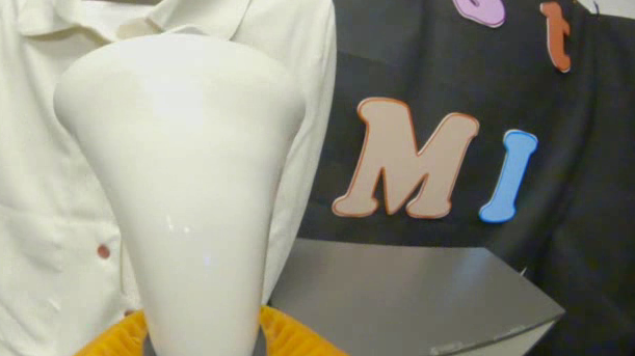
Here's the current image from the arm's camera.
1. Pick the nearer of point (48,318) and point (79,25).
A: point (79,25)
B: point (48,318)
A
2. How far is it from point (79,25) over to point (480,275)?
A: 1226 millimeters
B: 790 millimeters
B
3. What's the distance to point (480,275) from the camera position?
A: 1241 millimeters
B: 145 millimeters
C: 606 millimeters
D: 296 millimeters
C
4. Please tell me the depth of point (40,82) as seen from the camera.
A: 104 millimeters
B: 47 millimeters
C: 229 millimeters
C
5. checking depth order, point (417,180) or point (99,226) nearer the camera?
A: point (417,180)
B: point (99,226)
B
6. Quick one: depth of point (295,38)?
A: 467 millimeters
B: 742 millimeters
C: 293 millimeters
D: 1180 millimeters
C
